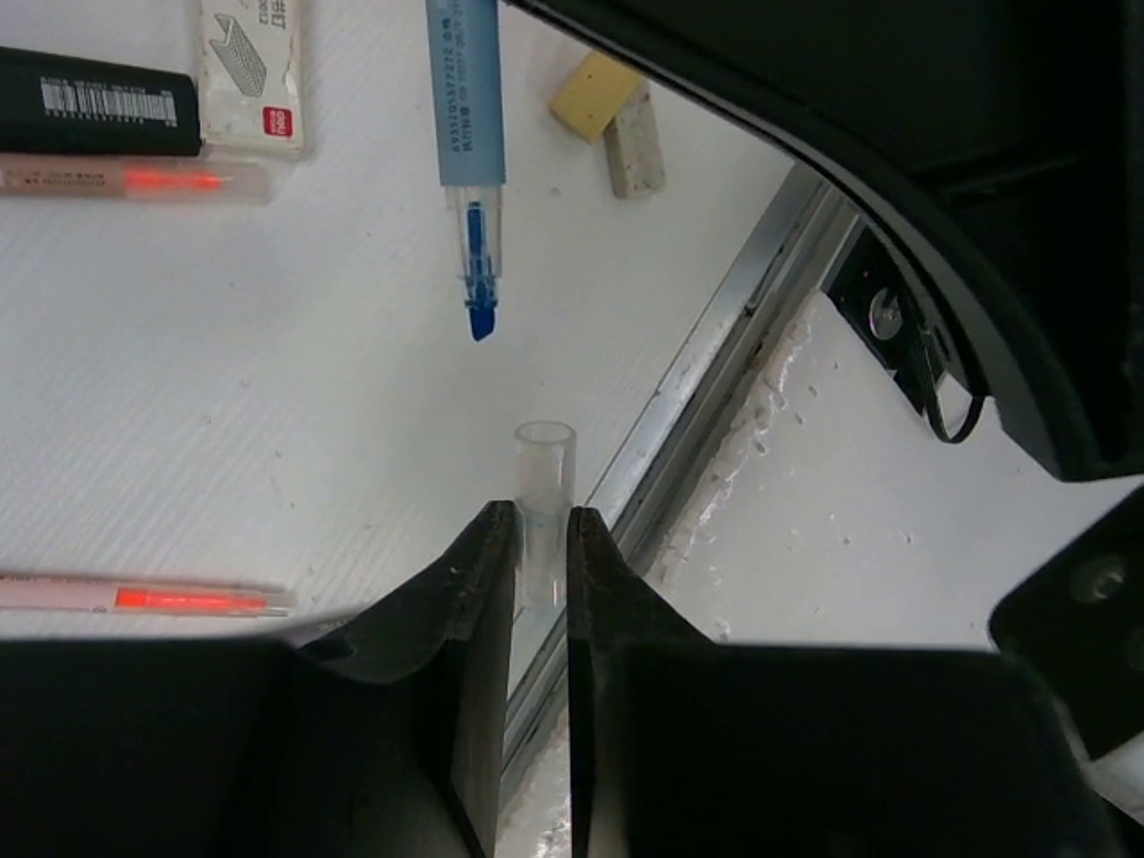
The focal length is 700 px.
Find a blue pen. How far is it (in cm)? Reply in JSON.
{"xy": [471, 192], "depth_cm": 11.2}
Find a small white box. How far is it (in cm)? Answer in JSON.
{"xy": [247, 36], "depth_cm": 20.8}
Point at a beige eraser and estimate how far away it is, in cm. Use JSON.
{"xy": [597, 90], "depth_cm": 26.7}
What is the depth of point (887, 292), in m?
0.39
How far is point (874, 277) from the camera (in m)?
0.38
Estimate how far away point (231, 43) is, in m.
0.21
